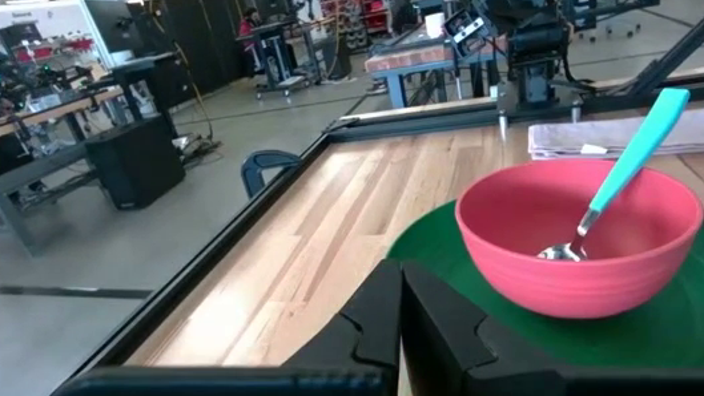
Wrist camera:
Check whether the surface at 371,343 lies at a greater depth than the surface at 572,203. Format: JSON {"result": false}
Less than 2000 mm from the camera: is that where the surface at 40,43 is? Format: JSON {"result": false}
I need to know which of the surface at 308,293 and the surface at 636,28 is farther from the camera. Format: JSON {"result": "surface at 636,28"}
Using depth, how far is the surface at 407,213 from the surface at 40,43? Give it in mm. Format: JSON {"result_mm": 4511}
In this picture, how far from the camera is the surface at 614,60? Give it in mm. Format: JSON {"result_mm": 3187}
